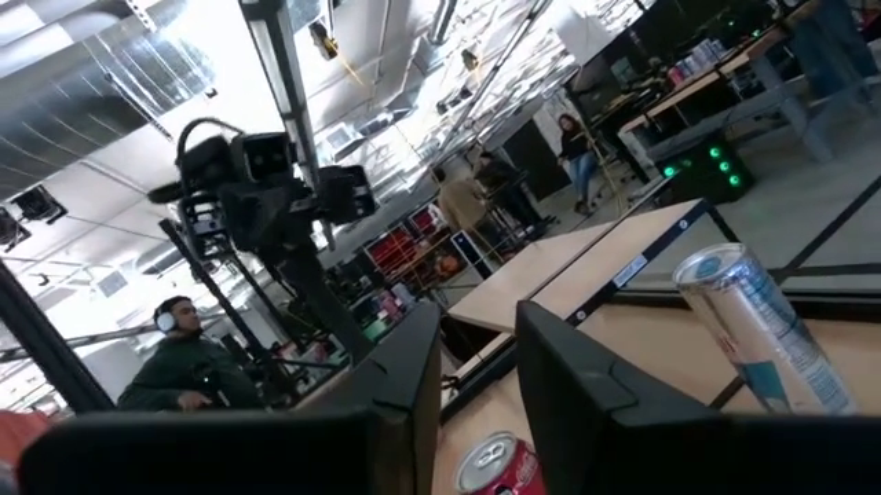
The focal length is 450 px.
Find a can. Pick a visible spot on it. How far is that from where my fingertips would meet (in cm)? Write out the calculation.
Where the fingertips would meet: pixel (485, 323), depth: about 10.9 cm
Can: pixel (730, 289), depth: about 29.3 cm
Forward = object depth - fingertip depth = 29.3 - 10.9 = 18.4 cm
Right of the fingertips: about 17.9 cm
Down from the fingertips: about 0.9 cm
Distance = sqrt(forward^2 + right^2 + down^2) = sqrt(18.4^2 + 17.9^2 + 0.9^2) = 25.7 cm
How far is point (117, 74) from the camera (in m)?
2.11
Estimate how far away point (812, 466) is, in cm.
3.7
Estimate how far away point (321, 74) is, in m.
3.52
